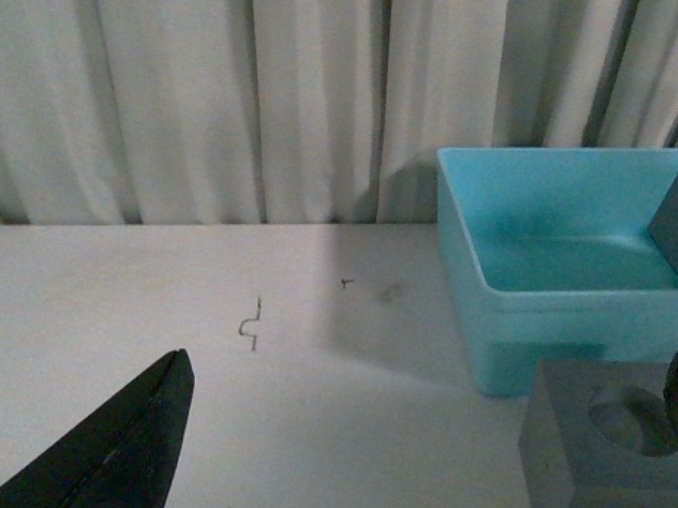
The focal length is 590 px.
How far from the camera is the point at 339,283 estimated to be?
55.6cm

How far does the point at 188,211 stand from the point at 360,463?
357mm

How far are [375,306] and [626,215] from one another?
295 mm

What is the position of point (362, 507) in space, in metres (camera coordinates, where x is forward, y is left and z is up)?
(0.366, -0.015, -0.157)

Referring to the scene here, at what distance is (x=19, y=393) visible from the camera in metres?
0.45

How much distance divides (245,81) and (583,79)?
322 mm

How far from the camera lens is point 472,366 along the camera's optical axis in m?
0.45

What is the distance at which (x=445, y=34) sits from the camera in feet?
1.65

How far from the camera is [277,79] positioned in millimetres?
536

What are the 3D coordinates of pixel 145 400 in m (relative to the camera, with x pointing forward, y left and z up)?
(0.086, 0.028, -0.021)

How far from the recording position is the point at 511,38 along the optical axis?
0.53 m

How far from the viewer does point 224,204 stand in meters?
0.64

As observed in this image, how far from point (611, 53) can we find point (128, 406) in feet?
1.89

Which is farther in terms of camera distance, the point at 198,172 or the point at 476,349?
the point at 198,172

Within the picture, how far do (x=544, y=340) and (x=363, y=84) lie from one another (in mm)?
290

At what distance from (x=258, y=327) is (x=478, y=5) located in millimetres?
337

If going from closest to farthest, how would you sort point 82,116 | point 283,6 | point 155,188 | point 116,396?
point 116,396
point 283,6
point 82,116
point 155,188

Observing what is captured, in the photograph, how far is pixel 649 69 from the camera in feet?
1.74

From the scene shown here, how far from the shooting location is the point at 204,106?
56.1 centimetres

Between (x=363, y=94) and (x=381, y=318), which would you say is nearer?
(x=381, y=318)

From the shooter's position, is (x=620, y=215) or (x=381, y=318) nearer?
(x=381, y=318)

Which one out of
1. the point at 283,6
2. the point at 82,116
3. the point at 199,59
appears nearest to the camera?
the point at 283,6

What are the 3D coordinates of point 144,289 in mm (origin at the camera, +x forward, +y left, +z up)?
(555, 182, -33)
